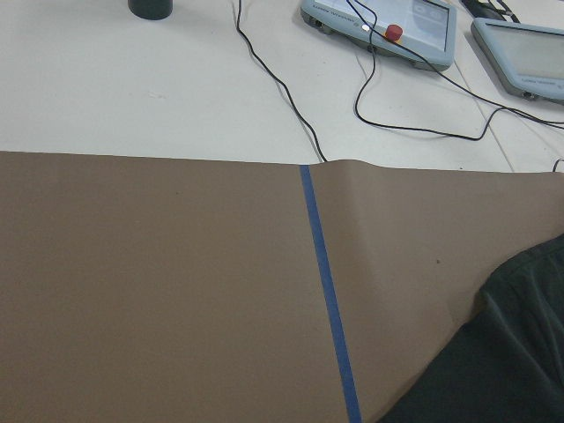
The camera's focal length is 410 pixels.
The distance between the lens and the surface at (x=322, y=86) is 68 cm.
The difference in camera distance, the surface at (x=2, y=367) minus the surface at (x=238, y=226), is -10 cm.
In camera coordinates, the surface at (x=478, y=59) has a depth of 83 cm.
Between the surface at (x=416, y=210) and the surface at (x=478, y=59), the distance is 57 cm.
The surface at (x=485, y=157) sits 67 cm from the camera.
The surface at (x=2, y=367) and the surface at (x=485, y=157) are 69 cm apart.
